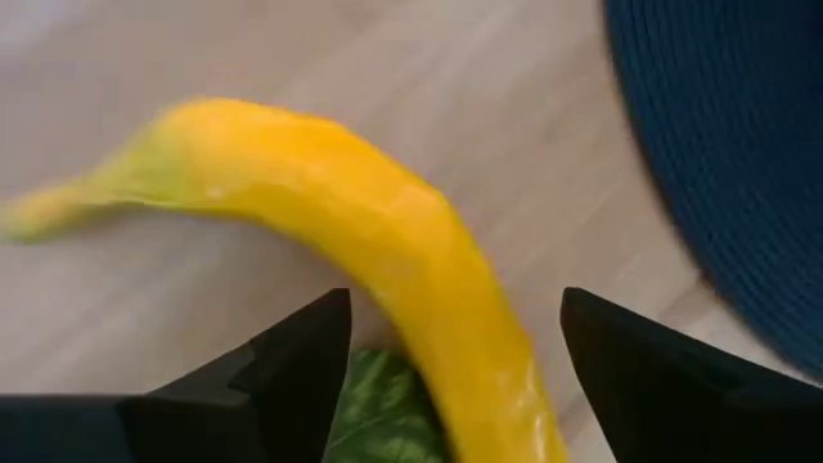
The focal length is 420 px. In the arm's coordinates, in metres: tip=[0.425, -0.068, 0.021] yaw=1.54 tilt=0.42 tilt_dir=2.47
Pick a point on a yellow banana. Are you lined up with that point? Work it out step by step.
Yellow banana: pixel (385, 245)
Spot straight below the gripper: (453, 308)
Offset right in the picture ≈ -0.019 m
Offset up in the picture ≈ 0.016 m
Picture right, in the arm's axes = (cos(yaw), sin(yaw)) = (cos(1.54), sin(1.54)) = (0.031, 1.000)
Picture up, in the arm's axes = (-sin(yaw), cos(yaw)) = (-1.000, 0.031)
Move = offset right × picture right + offset up × picture up = -0.019 × (0.031, 1.000) + 0.016 × (-1.000, 0.031) = (-0.017, -0.019) m
New position = tip + move = (0.425, -0.068) + (-0.017, -0.019) = (0.408, -0.087) m
Length of the move = √((-0.017)² + (-0.019)²) = 0.025 m
Lined up (within 0.02 m)? 0.025 ≥ 0.02, so no
